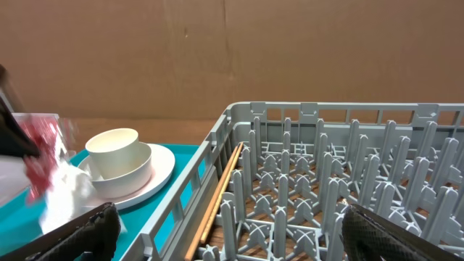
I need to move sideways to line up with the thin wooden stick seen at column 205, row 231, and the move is 3.0 cm left.
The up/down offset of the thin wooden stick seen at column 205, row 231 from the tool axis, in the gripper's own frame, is 15.8 cm down.
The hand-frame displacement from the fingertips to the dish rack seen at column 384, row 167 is 24.6 cm right, 13.9 cm down and 24.6 cm forward.
